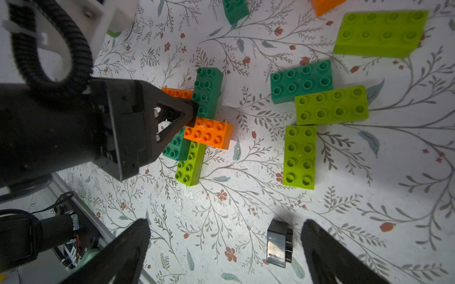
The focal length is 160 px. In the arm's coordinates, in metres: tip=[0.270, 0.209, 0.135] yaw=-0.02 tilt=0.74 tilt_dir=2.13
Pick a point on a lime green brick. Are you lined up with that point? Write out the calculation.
Lime green brick: pixel (301, 135)
Going straight down, the gripper lands at: (269, 194)
Error right in the picture ≈ 0.041 m
Error up in the picture ≈ 0.067 m
Picture right, in the arm's axes = (cos(yaw), sin(yaw)) = (cos(-0.02), sin(-0.02)) = (1.000, -0.020)
Picture up, in the arm's axes = (-sin(yaw), cos(yaw)) = (0.020, 1.000)
Move = error right × picture right + error up × picture up = 0.041 × (1.000, -0.020) + 0.067 × (0.020, 1.000) = (0.042, 0.066) m
Goal = tip + move = (0.270, 0.209) + (0.042, 0.066) = (0.312, 0.275) m
Distance to move = √(0.042² + 0.066²) = 0.078 m
Lined up (within 0.02 m)? 0.078 ≥ 0.02, so no
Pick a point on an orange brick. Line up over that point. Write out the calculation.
Orange brick: pixel (211, 132)
Going straight down, the gripper lands at: (269, 194)
Error right in the picture ≈ -0.067 m
Error up in the picture ≈ 0.075 m
Picture right, in the arm's axes = (cos(yaw), sin(yaw)) = (cos(-0.02), sin(-0.02)) = (1.000, -0.020)
Picture up, in the arm's axes = (-sin(yaw), cos(yaw)) = (0.020, 1.000)
Move = error right × picture right + error up × picture up = -0.067 × (1.000, -0.020) + 0.075 × (0.020, 1.000) = (-0.066, 0.076) m
Goal = tip + move = (0.270, 0.209) + (-0.066, 0.076) = (0.204, 0.285) m
Distance to move = √((-0.066)² + 0.076²) = 0.101 m
Lined up before moving (within 0.02 m)? 0.101 ≥ 0.02, so no
